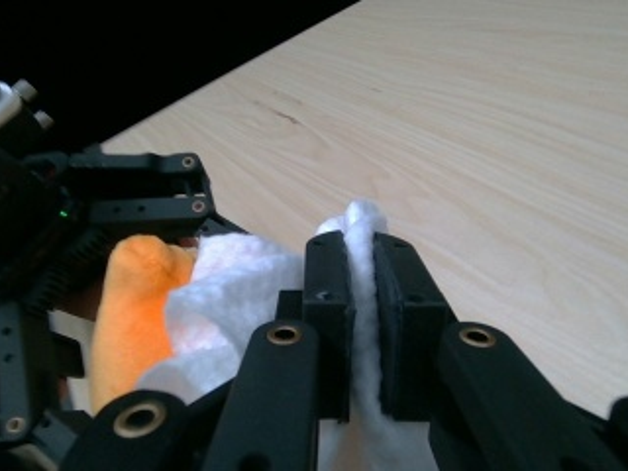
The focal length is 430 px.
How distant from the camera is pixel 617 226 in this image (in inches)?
9.31

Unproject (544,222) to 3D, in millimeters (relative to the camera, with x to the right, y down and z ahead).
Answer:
(137, -8, 252)

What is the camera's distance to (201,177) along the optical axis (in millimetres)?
181

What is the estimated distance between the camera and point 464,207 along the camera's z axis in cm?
27.8

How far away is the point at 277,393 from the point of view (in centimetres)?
5.6

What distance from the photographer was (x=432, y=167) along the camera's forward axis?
0.32 meters

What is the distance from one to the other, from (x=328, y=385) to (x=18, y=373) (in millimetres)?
117

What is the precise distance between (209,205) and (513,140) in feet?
0.79

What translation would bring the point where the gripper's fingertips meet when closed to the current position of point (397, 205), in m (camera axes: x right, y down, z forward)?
(0.049, -0.028, 0.185)

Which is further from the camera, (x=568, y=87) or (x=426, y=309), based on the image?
(x=568, y=87)

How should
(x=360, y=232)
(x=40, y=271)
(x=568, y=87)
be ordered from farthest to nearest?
(x=568, y=87), (x=40, y=271), (x=360, y=232)

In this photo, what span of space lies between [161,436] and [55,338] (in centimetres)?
13.5

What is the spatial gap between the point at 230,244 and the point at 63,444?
0.08m

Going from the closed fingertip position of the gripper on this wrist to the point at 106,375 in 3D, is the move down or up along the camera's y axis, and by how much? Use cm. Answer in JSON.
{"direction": "down", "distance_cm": 3.0}

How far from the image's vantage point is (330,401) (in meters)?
0.08

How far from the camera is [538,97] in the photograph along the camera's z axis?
340mm

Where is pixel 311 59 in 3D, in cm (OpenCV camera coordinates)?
(-0.4, -21.3, 51.5)

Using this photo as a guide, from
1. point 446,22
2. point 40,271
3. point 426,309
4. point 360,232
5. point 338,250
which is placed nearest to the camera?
point 426,309

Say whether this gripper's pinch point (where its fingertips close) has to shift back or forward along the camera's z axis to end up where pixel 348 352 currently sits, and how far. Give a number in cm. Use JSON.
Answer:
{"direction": "back", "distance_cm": 3.5}

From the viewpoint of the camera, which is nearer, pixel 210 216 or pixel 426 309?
pixel 426 309

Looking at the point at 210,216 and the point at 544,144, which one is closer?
the point at 210,216

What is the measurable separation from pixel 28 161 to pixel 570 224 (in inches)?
10.83

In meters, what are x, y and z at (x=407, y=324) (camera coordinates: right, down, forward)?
(0.016, 0.015, 0.074)

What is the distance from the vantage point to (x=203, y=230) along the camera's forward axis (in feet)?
0.55

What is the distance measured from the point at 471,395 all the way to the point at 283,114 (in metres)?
0.41

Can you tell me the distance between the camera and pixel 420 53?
0.45m

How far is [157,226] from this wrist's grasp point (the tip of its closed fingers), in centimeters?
8.9
